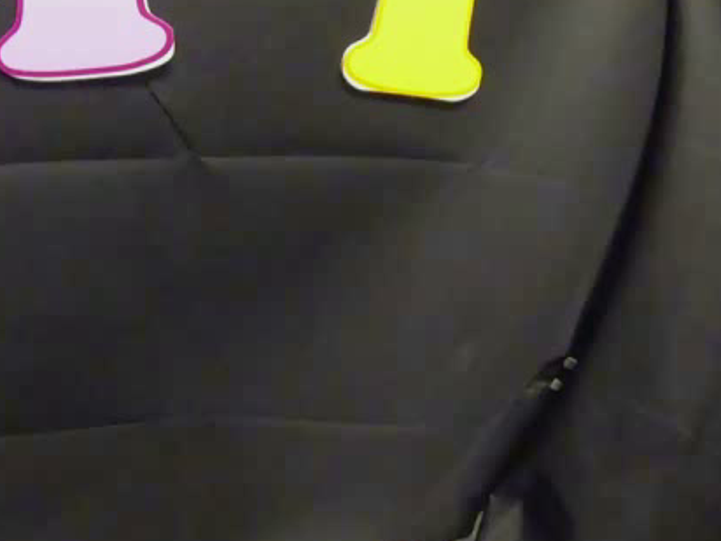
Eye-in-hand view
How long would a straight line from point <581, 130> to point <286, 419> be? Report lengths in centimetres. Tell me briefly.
distance from point <581, 130> to point <286, 419> is roughly 53.9 cm

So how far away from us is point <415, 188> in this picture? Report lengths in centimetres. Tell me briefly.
Point <415, 188> lies at roughly 59.5 cm from the camera.

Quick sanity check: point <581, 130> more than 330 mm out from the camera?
Yes.

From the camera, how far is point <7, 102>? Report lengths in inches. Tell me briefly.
From where the picture was taken, point <7, 102> is about 16.0 in away.

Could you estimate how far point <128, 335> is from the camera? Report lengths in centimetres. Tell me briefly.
The estimated depth of point <128, 335> from the camera is 53.3 cm.

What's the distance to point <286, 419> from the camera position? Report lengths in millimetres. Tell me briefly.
In camera coordinates, point <286, 419> has a depth of 651 mm.

